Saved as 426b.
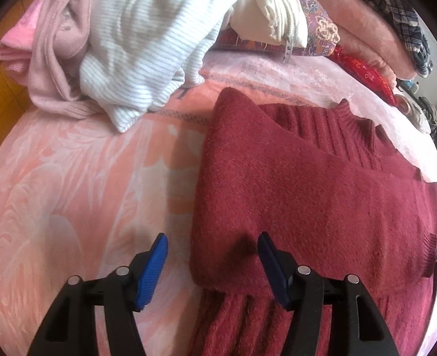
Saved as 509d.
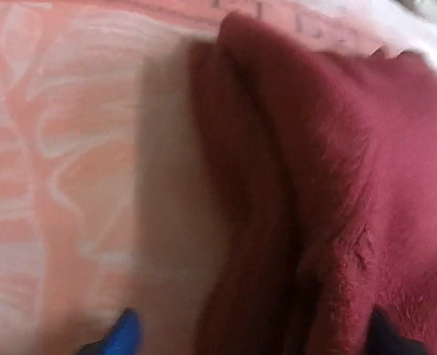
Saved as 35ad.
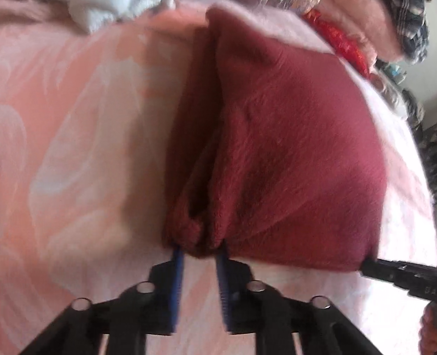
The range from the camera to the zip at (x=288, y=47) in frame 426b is 21 centimetres.
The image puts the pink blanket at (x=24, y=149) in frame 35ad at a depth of 11 centimetres.
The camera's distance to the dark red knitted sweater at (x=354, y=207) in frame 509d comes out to 10 centimetres.
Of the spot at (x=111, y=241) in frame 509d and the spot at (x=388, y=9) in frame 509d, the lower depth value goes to the spot at (x=111, y=241) in frame 509d.
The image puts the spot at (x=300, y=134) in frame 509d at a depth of 12 centimetres.
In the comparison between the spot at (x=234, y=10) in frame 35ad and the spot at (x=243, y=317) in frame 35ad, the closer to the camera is the spot at (x=243, y=317) in frame 35ad.
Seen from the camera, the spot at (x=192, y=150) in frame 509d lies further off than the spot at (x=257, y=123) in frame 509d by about 3 centimetres.
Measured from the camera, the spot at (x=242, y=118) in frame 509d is 16 centimetres away.
